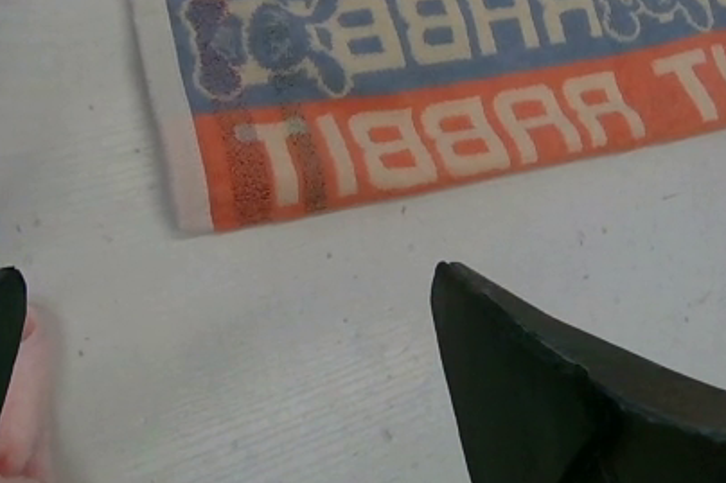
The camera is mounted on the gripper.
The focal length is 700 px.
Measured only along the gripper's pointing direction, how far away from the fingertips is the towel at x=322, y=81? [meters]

0.166 m.

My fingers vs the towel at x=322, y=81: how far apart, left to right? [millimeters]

Right by 35 mm.

